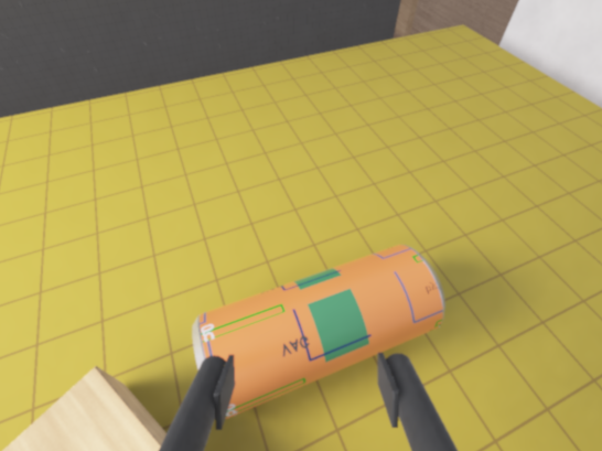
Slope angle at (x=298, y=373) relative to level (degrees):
64°
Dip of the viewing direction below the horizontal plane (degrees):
54°
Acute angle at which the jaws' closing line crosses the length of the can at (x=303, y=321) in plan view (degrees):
21°
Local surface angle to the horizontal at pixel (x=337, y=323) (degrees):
27°
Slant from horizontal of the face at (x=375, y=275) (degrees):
10°
